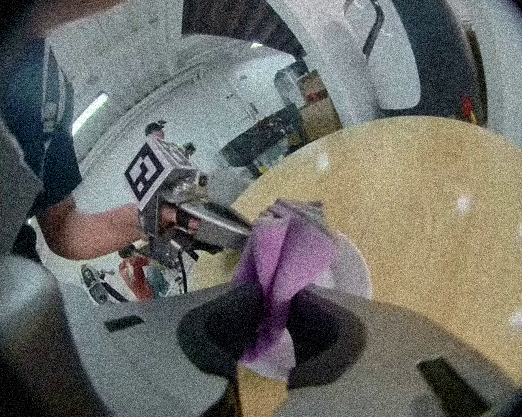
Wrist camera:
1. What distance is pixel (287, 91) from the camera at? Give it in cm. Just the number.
174.1
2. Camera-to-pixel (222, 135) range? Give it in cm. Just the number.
311.4
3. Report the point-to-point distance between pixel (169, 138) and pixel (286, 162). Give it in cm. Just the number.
343.4
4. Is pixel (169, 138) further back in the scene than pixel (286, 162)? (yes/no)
Yes.
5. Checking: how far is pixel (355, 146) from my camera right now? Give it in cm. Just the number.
24.1
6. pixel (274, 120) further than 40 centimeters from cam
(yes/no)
Yes.
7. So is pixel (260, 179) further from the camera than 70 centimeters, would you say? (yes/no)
No.
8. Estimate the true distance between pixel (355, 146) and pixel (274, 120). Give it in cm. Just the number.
62.0
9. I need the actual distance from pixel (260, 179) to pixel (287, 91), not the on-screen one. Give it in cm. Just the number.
215.8
